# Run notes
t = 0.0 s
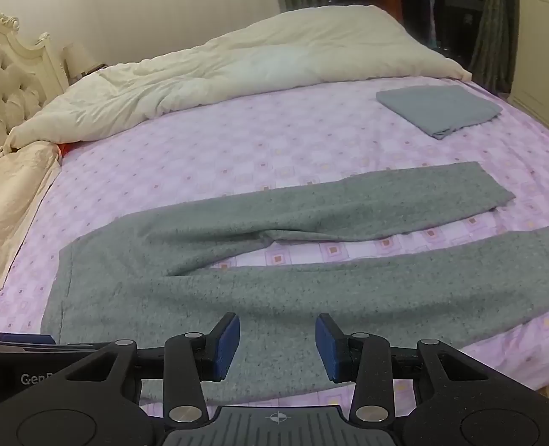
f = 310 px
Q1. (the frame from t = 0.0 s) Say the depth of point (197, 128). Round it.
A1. The depth is 83 centimetres.

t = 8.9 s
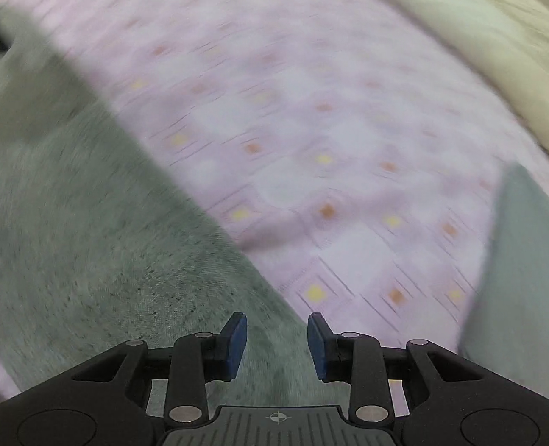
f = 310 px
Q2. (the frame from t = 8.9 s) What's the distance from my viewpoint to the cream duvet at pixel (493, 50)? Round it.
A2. 37 centimetres.

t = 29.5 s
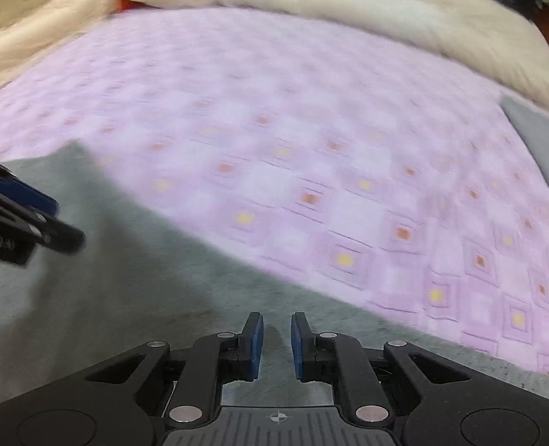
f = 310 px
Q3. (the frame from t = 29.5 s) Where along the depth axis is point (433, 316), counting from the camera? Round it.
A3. 22 centimetres, roughly.

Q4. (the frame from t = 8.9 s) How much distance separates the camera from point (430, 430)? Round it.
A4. 5 centimetres, roughly.

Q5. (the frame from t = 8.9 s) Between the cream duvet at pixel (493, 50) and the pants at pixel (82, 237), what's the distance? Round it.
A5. approx 59 centimetres

